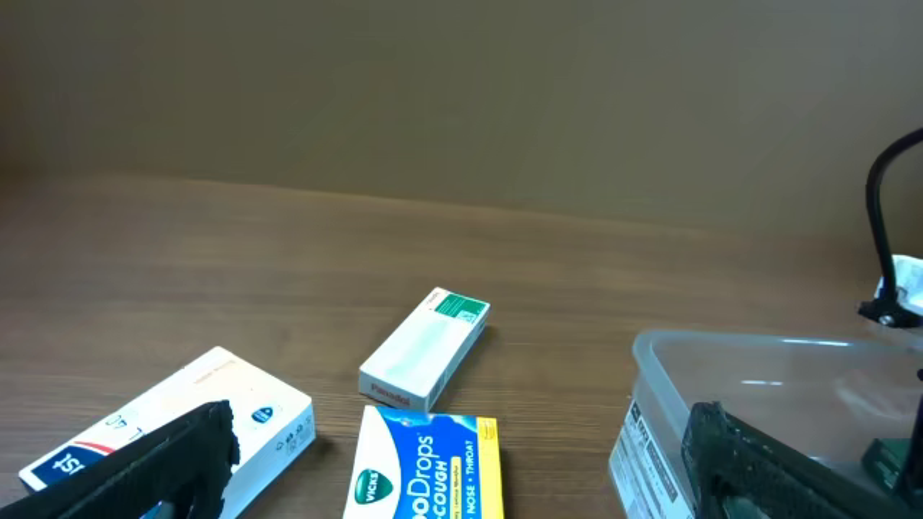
Relative to the gripper, the white box at [405, 374] is on the left.
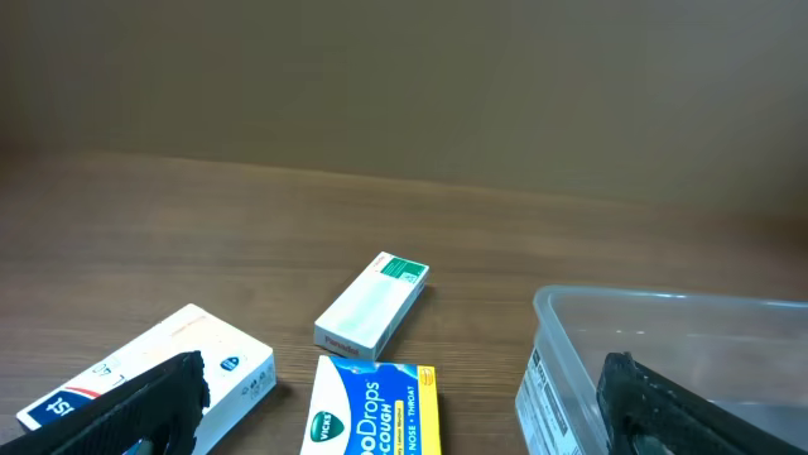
Relative to the gripper, the white box at [355, 327] is on the left.
